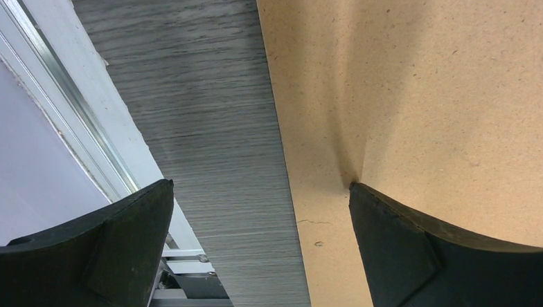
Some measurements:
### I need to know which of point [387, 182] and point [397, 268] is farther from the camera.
Point [387, 182].

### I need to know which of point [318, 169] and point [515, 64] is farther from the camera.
Point [318, 169].

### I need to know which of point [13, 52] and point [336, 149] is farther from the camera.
Point [13, 52].

